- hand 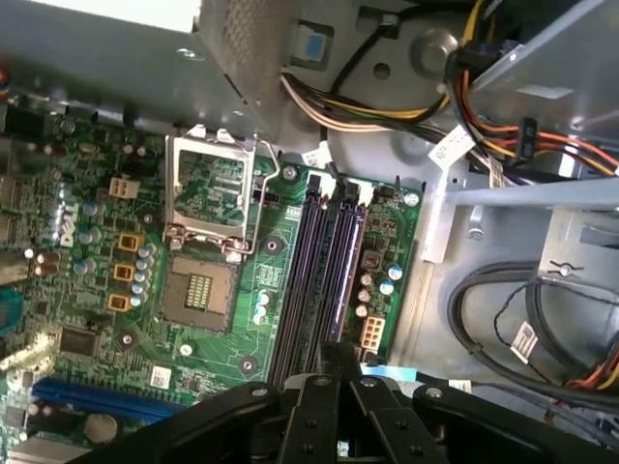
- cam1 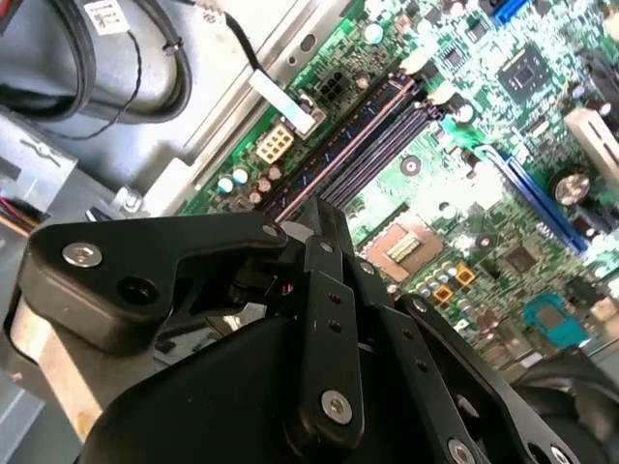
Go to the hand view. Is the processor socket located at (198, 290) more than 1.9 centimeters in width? Yep.
